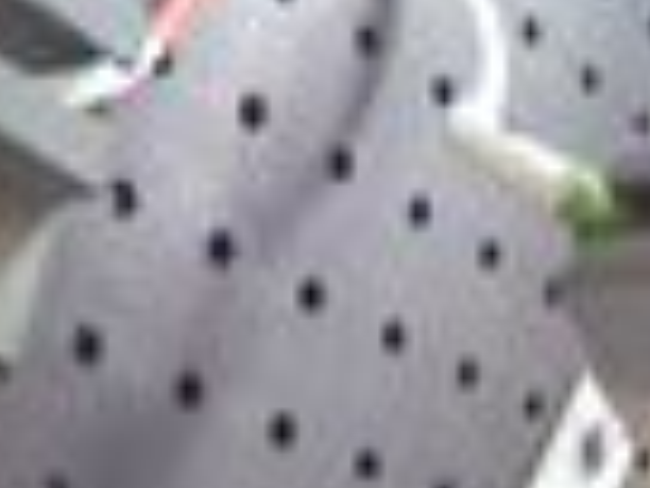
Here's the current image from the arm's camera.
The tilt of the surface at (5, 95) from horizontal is 6°.
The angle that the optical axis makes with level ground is 59°.
